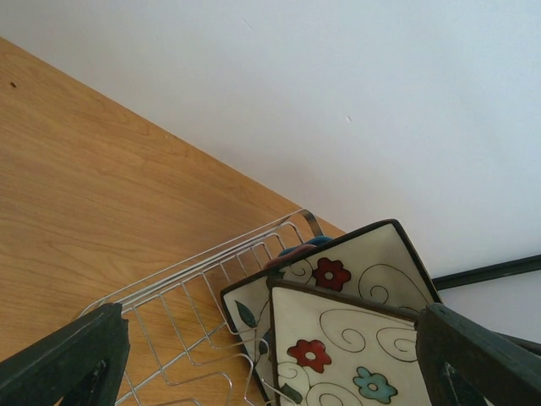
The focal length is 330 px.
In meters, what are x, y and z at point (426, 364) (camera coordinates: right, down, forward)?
(0.042, 0.043, 0.087)

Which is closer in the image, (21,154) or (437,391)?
(437,391)

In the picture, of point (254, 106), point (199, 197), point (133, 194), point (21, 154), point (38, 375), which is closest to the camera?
point (38, 375)

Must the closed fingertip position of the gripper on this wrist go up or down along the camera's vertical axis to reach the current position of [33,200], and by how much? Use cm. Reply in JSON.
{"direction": "up", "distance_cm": 3.8}

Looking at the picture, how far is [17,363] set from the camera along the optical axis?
0.060m

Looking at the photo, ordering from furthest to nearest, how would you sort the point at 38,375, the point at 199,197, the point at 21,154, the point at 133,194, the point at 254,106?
1. the point at 199,197
2. the point at 254,106
3. the point at 133,194
4. the point at 21,154
5. the point at 38,375

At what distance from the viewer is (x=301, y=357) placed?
30.2 centimetres

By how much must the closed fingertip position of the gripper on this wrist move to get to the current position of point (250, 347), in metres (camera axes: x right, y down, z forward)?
(-0.021, 0.125, 0.274)

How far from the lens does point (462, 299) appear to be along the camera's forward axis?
3.016 feet

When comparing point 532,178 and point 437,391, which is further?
point 532,178

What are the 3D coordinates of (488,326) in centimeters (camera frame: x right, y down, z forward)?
(57.5, 32.0, 85.3)

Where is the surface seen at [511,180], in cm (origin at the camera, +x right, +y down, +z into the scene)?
(40.3, -3.9, 54.1)

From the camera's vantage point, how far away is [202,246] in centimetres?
42.1

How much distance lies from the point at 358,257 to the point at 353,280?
2.5 cm

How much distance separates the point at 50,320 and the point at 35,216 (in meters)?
0.093

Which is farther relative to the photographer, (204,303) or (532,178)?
(532,178)

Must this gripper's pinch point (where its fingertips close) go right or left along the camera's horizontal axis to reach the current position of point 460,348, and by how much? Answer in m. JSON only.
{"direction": "right", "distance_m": 0.041}

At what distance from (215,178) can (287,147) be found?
0.114 metres

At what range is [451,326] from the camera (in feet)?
0.250

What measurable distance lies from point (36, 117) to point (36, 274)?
159mm

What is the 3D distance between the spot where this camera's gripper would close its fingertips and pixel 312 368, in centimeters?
23.7

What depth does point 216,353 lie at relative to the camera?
379 millimetres

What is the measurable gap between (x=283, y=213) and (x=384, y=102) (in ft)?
0.817

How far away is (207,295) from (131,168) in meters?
0.176

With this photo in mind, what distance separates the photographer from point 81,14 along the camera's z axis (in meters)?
0.317

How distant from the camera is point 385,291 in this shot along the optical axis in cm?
32.3

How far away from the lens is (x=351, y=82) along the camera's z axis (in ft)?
1.242
